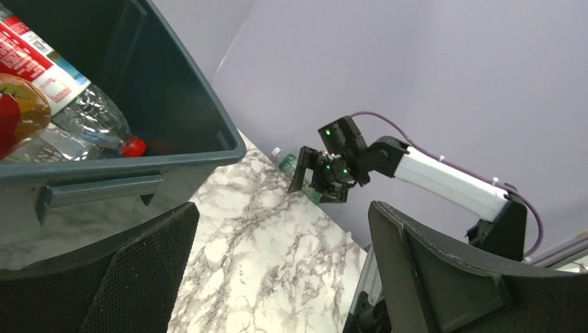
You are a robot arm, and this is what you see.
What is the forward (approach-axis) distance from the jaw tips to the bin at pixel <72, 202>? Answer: Around 34 millimeters forward.
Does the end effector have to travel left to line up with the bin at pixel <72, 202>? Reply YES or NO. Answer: YES
